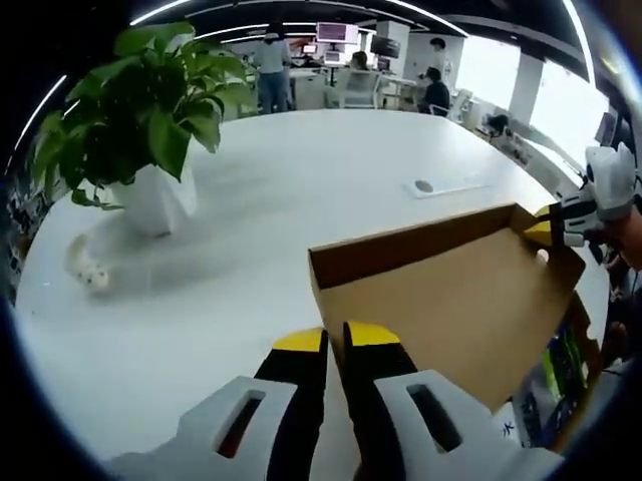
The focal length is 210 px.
Q: In this picture, how far from the camera is the spot at pixel [392, 289]? Use a full sentence.
A: Seen from the camera, the spot at pixel [392, 289] lies at a depth of 0.16 m.
Q: Guess how far the spot at pixel [261, 76] is from the lens. Use a full sentence.
A: The camera sees the spot at pixel [261, 76] at a depth of 1.87 m.
Q: How far off is the spot at pixel [433, 323] from whoever took this picture? Use a full sentence.
A: The estimated depth of the spot at pixel [433, 323] from the camera is 0.14 m.
Q: Give me the depth of the spot at pixel [328, 75]. Use a full sentence.
A: The spot at pixel [328, 75] lies at roughly 2.39 m from the camera.
